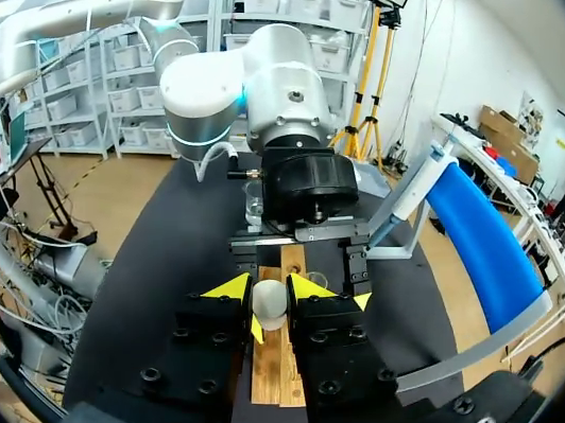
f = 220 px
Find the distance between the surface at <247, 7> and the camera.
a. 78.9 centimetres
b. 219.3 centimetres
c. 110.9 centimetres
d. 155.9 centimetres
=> c. 110.9 centimetres
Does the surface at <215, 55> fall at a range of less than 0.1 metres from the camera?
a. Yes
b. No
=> b. No
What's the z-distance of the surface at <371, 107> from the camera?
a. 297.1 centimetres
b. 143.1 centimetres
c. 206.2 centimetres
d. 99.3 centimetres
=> c. 206.2 centimetres
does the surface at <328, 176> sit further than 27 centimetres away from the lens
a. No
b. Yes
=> a. No
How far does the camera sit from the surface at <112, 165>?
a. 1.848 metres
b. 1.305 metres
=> a. 1.848 metres
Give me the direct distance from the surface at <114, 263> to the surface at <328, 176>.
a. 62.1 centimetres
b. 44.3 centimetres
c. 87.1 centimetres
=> b. 44.3 centimetres
